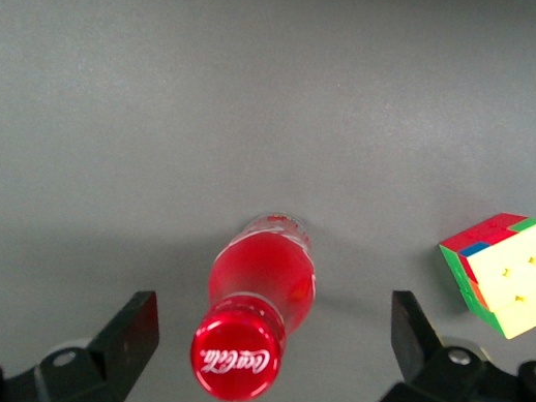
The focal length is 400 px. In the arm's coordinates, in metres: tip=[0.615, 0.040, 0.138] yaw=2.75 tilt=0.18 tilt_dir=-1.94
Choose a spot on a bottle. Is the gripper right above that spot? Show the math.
Bottle: at (254, 305)
Where the gripper would land: (270, 298)
Offset right in the image ≈ -0.003 m
Offset up in the image ≈ 0.006 m
Image right, in the arm's axes = (cos(yaw), sin(yaw)) = (cos(2.75), sin(2.75)) = (-0.924, 0.382)
Image up, in the arm's axes = (-sin(yaw), cos(yaw)) = (-0.382, -0.924)
Move = offset right × image right + offset up × image up = -0.003 × (-0.924, 0.382) + 0.006 × (-0.382, -0.924) = (0.000, -0.007) m
Target = tip + move = (0.615, 0.040) + (0.000, -0.007) = (0.615, 0.033) m
Length of the move = √(0.000² + (-0.007)²) = 0.007 m
Lined up (within 0.02 m)? 0.007 < 0.02, so yes
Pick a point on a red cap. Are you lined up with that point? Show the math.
Red cap: at (232, 361)
Where the gripper would land: (270, 298)
Offset right in the image ≈ -0.008 m
Offset up in the image ≈ -0.007 m
Image right, in the arm's axes = (cos(yaw), sin(yaw)) = (cos(2.75), sin(2.75)) = (-0.924, 0.382)
Image up, in the arm's axes = (-sin(yaw), cos(yaw)) = (-0.382, -0.924)
Move = offset right × image right + offset up × image up = -0.008 × (-0.924, 0.382) + (-0.007) × (-0.382, -0.924) = (0.010, 0.003) m
Target = tip + move = (0.615, 0.040) + (0.010, 0.003) = (0.625, 0.043) m
Length of the move = √(0.010² + 0.003²) = 0.010 m
Lined up (within 0.02 m)? 0.010 < 0.02, so yes
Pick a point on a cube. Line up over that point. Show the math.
Cube: at (514, 274)
Where the gripper would land: (270, 298)
Offset right in the image ≈ 0.144 m
Offset up in the image ≈ -0.015 m (measured in the arm's xy plane; from this camera angle, the point appears above the landing spot)
Image right, in the arm's axes = (cos(yaw), sin(yaw)) = (cos(2.75), sin(2.75)) = (-0.924, 0.382)
Image up, in the arm's axes = (-sin(yaw), cos(yaw)) = (-0.382, -0.924)
Move = offset right × image right + offset up × image up = 0.144 × (-0.924, 0.382) + (-0.015) × (-0.382, -0.924) = (-0.127, 0.069) m
Target = tip + move = (0.615, 0.040) + (-0.127, 0.069) = (0.488, 0.109) m
Length of the move = √((-0.127)² + 0.069²) = 0.145 m
Lined up before the move (within 0.02 m)? 0.145 ≥ 0.02, so no
